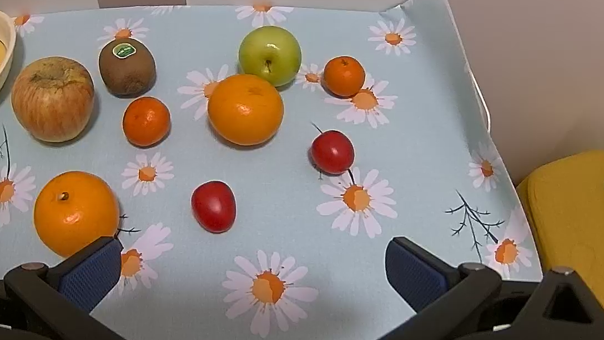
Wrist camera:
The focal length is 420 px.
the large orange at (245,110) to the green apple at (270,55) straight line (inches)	2.5
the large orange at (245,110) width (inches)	2.3
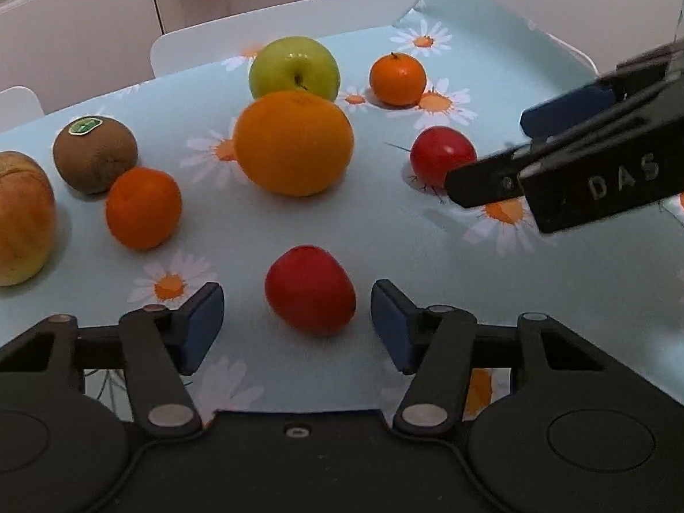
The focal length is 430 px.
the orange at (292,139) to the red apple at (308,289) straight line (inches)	2.8
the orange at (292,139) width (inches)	2.2
